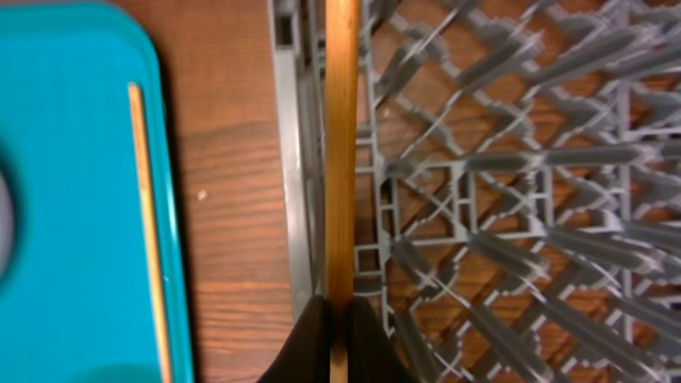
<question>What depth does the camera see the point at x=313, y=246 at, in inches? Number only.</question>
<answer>6</answer>
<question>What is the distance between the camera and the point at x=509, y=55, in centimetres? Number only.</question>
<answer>23</answer>
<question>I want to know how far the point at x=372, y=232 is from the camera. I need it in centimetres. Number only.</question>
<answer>24</answer>
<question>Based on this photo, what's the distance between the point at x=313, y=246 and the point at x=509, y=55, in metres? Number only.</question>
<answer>0.19</answer>
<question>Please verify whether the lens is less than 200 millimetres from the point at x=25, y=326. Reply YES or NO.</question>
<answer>NO</answer>
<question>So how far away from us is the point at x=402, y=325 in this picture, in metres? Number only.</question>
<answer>0.24</answer>
